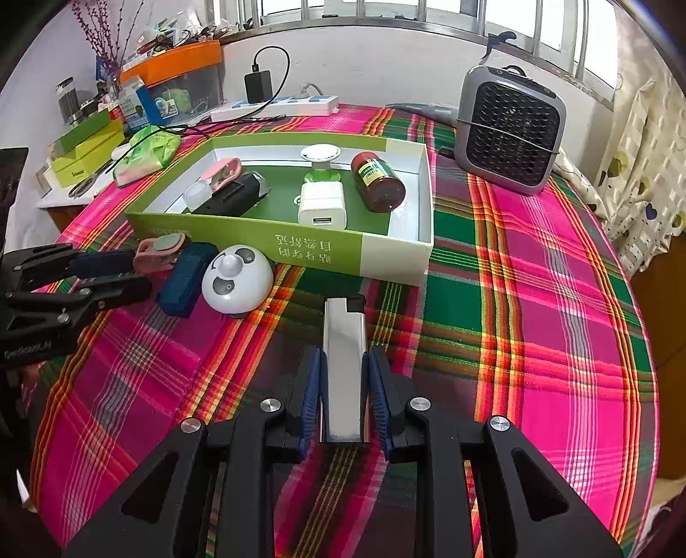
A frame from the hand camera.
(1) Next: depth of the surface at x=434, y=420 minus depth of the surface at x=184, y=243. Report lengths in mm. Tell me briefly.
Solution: -93 mm, approximately.
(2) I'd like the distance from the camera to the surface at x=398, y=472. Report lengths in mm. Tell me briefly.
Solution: About 95 mm from the camera.
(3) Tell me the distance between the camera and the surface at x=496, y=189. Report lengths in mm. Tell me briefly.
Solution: Roughly 238 mm from the viewpoint.
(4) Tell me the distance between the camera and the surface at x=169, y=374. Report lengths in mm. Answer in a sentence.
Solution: It's roughly 122 mm from the lens.
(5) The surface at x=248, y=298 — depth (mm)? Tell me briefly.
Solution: Approximately 141 mm.
